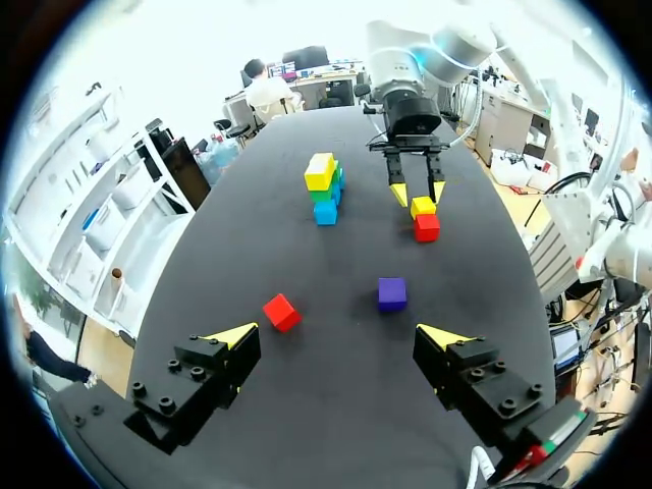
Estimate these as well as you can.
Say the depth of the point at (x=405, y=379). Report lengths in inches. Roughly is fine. That's 8 inches.
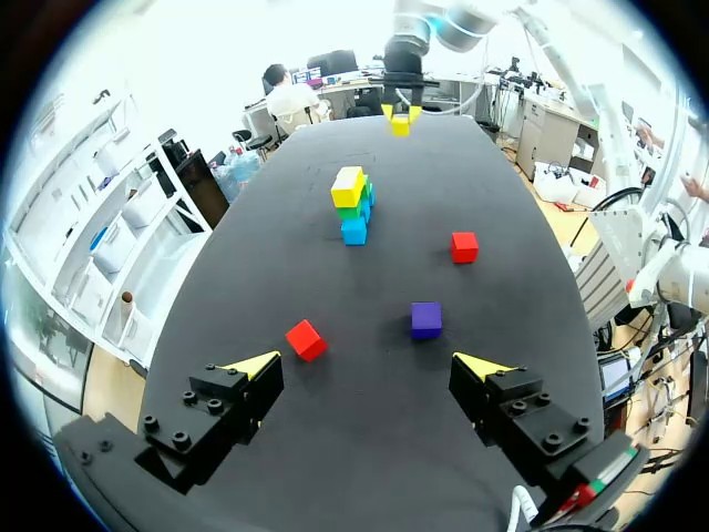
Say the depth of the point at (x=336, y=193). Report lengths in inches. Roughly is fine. That's 11 inches.
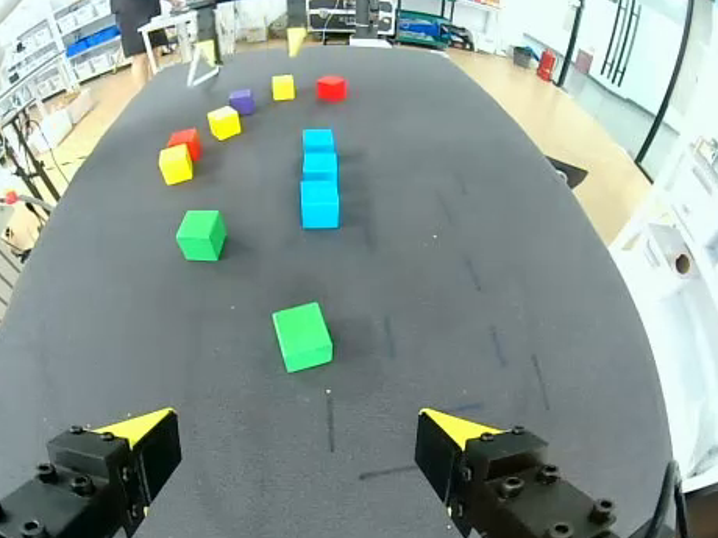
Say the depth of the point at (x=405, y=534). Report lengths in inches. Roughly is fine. That's 6 inches.
